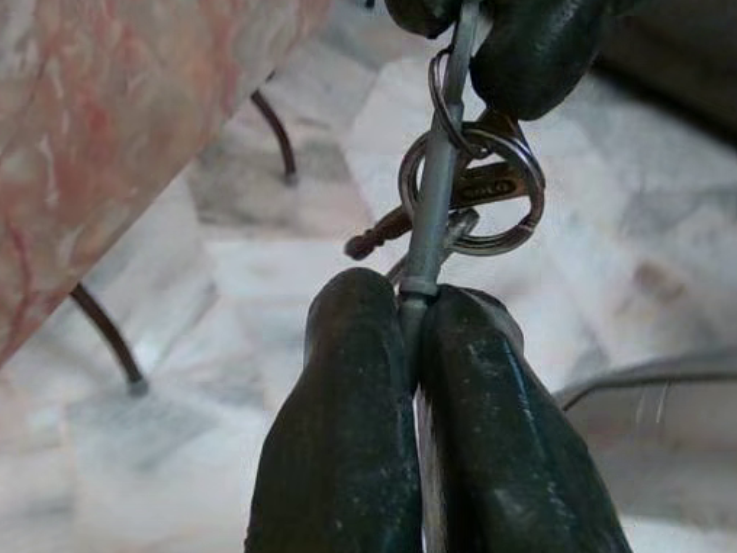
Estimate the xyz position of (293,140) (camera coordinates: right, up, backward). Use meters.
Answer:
(-0.147, 0.267, -1.152)

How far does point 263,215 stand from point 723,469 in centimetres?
83.5

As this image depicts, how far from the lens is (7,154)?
0.457 metres

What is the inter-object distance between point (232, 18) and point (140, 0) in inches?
7.87

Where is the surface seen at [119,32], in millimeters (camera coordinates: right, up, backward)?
(-224, 220, -523)

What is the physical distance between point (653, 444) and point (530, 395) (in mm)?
339

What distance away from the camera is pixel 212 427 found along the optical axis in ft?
2.698

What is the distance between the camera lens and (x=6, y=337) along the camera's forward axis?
1.817 ft

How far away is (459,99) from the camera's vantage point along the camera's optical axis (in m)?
0.103

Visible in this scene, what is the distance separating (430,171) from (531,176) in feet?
0.073

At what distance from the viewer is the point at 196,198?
3.352ft

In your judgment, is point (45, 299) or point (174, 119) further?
point (174, 119)

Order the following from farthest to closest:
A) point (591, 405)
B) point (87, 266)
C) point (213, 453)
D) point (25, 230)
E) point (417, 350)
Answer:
point (213, 453)
point (87, 266)
point (25, 230)
point (591, 405)
point (417, 350)

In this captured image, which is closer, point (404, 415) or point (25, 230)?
point (404, 415)

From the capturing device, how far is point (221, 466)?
2.617 ft

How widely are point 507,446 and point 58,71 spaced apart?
0.524 m

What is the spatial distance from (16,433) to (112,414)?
11.9cm

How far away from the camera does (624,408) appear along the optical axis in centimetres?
37.6

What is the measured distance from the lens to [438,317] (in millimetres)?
84

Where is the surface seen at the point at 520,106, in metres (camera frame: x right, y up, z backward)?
(0.026, 0.029, -0.101)

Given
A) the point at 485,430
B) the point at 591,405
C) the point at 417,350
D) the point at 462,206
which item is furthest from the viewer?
the point at 591,405

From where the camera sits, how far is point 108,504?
747mm

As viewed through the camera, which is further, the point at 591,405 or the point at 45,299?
the point at 45,299
